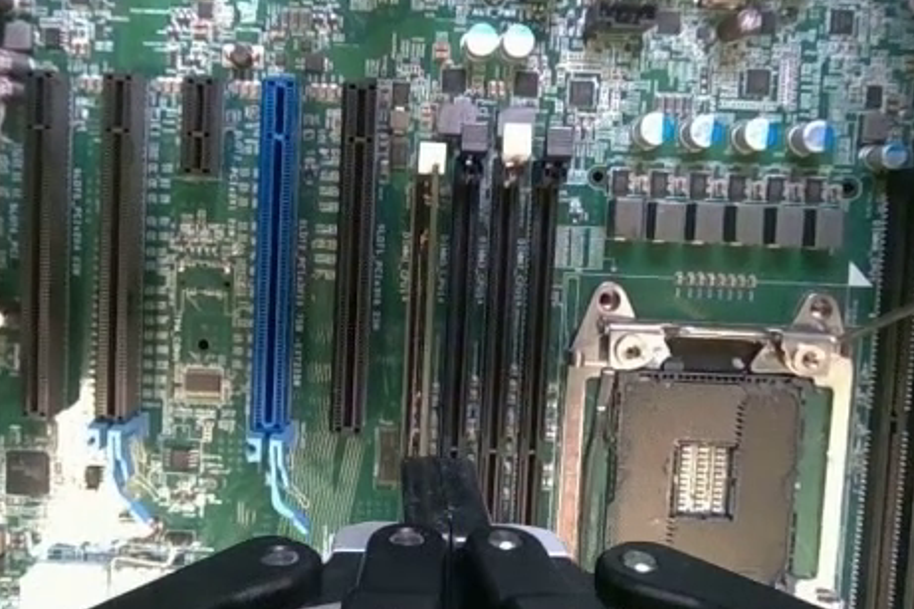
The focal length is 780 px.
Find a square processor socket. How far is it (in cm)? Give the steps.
Position in the image: (704, 443)
Edges: (618, 466), (794, 481)
Size in pixels = √((794 − 618)² + (481 − 466)²) = 177 px
True size ≈ 4.8 cm
Distance = focal length × true size / size in pixels = 780 × 4.8 / 177 = 21.2 cm
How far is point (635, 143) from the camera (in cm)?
20.3
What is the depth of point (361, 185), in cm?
19.9
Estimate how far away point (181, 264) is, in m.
0.21
